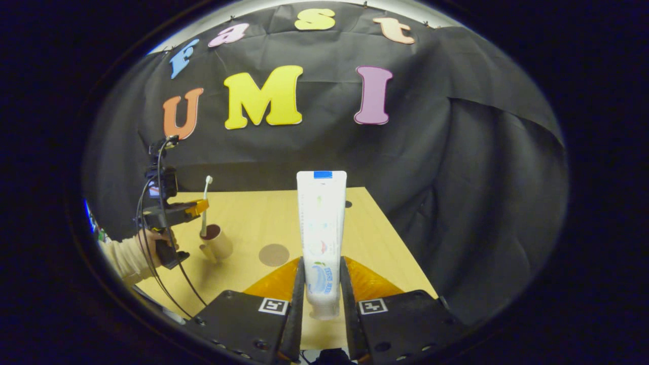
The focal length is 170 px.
As far as I can tell, the beige cup seen at (x=218, y=243) is 13.8 in from the camera.
From the desktop seen at (x=364, y=238) to the surface at (x=367, y=126) it is 20.0 in.
Along the camera's viewing axis, the round brown coaster seen at (x=274, y=255) is 16.6 in out.
The surface at (x=333, y=293) and the white toothpaste tube seen at (x=322, y=228) sit about 2.8 in from each other.
